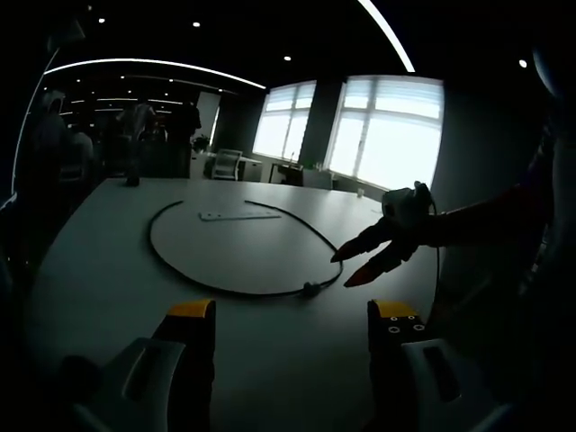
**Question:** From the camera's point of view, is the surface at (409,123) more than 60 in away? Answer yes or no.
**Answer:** Yes.

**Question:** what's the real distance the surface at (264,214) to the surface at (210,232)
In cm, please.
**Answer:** They're about 25.5 cm apart.

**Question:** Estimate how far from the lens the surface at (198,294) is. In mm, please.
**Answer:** Somewhere near 251 mm.

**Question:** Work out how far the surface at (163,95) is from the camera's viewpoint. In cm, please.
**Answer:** Somewhere near 408.6 cm.

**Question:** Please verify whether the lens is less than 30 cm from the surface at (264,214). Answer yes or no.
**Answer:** No.

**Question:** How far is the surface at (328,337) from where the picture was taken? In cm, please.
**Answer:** Maybe 22.9 cm.

